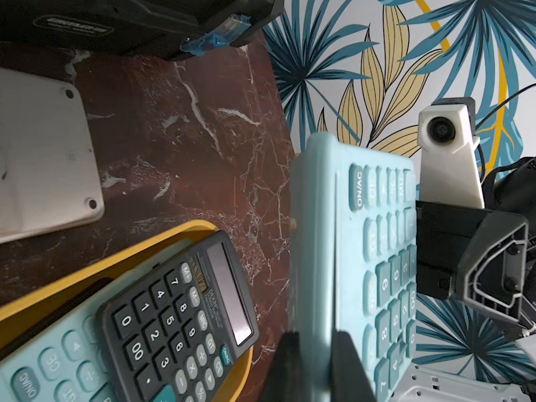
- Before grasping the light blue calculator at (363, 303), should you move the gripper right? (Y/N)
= Y.
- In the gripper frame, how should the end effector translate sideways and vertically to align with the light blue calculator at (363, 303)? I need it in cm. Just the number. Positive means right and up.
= [2.1, -2.2]
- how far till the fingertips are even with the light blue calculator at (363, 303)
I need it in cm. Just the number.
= 3.3
